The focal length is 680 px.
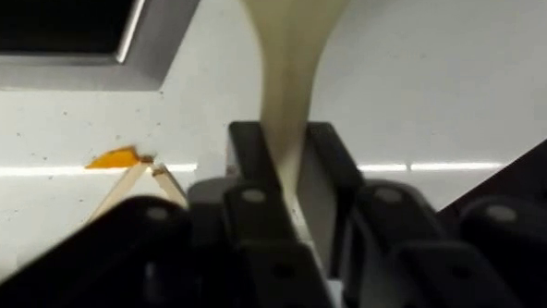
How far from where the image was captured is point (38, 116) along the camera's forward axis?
22.3cm

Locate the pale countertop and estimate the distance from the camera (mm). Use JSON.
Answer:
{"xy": [436, 70], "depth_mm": 259}

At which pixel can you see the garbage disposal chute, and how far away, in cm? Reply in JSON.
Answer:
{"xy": [158, 14], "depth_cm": 18.9}

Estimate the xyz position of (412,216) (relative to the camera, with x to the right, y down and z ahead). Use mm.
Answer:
(24, 11, 130)

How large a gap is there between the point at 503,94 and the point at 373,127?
0.167ft

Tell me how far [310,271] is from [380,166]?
23.4 cm

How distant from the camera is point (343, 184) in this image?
0.468 feet

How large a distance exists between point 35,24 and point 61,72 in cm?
2.2

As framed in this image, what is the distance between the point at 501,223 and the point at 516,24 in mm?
133

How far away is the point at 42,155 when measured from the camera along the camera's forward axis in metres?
0.250

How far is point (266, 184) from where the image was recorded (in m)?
0.137

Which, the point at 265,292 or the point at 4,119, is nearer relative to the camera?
the point at 265,292

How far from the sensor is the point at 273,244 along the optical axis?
10.8cm

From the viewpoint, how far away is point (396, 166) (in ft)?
1.105

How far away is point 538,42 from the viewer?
10.11 inches

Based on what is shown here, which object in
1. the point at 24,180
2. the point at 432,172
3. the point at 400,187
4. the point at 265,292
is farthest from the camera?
the point at 432,172

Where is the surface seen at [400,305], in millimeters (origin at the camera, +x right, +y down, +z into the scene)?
(19, 23, 110)

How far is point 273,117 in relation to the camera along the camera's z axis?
165 millimetres

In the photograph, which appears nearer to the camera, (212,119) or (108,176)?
(212,119)
